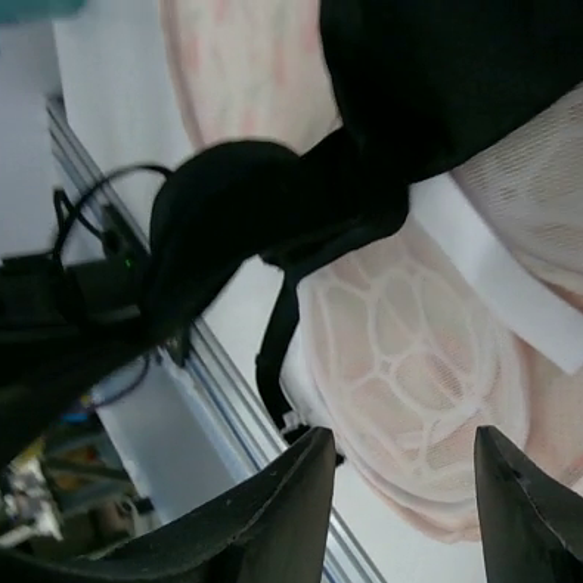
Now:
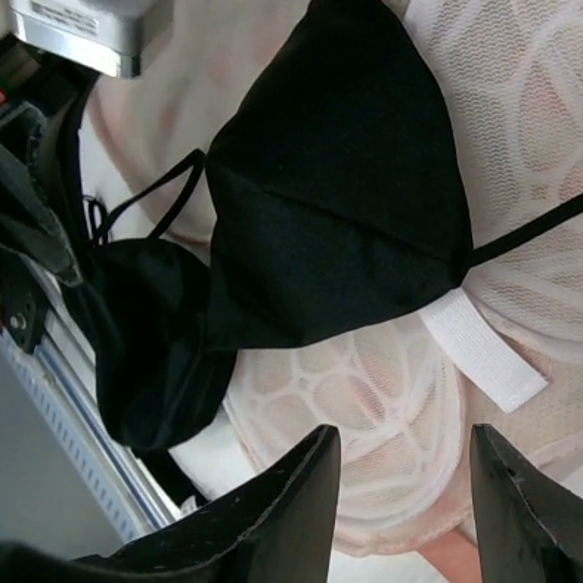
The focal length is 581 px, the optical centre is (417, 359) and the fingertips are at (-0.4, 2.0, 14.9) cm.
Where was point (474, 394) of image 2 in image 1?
[534, 358]
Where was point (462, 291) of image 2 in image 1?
[495, 239]
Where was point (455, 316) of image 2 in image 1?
[494, 269]
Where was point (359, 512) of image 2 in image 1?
[445, 496]
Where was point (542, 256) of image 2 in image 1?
out of view
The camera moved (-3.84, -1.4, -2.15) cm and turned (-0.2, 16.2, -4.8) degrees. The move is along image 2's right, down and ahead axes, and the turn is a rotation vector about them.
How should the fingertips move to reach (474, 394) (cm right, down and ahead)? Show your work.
In image 1: (534, 358)
Lens distortion: small
Corrected for the turn = (534, 358) rotated by (0.2, -16.2, 4.8) degrees = (368, 359)
Parallax in x = 368 - 474 = -106 px
Pixels from centre = 368 - 417 = -49 px
Depth = (focal length * move right - pixels from centre * move ahead) / parallax = (581 * (-3.84) - (-49) * (-2.15)) / (-106) = (-2231.04 - 105.35) / (-106) = -2336.39 / (-106) = 22.0 cm
Right of the camera = (x - centre x) * depth / focal length = (474 - 417) * 22.0 / 581 = 2.2 cm
Down from the camera = (y - centre y) * depth / focal length = (394 - 359) * 22.0 / 581 = 1.3 cm
From the fingertips = (right, down, depth) - fingertips = (2.2, 1.3, 22.0) - (-0.4, 2.0, 14.9) = (2.6, -0.7, 7.1) cm
Would the fingertips close on that exact spot? no
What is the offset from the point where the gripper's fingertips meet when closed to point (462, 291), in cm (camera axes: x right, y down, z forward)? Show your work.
In image 1: (495, 239)
Lens distortion: small
Corrected for the turn = (495, 239) rotated by (0.2, -16.2, 4.8) degrees = (340, 237)
Parallax in x = 340 - 462 = -122 px
Pixels from centre = 340 - 417 = -77 px
Depth = (focal length * move right - pixels from centre * move ahead) / parallax = (581 * (-3.84) - (-77) * (-2.15)) / (-122) = (-2231.04 - 165.55) / (-122) = -2396.59 / (-122) = 19.6 cm
Right of the camera = (x - centre x) * depth / focal length = (462 - 417) * 19.6 / 581 = 1.5 cm
Down from the camera = (y - centre y) * depth / focal length = (291 - 359) * 19.6 / 581 = -2.3 cm
From the fingertips = (right, down, depth) - fingertips = (1.5, -2.3, 19.6) - (-0.4, 2.0, 14.9) = (1.9, -4.3, 4.7) cm
Would the fingertips close on that exact spot? no
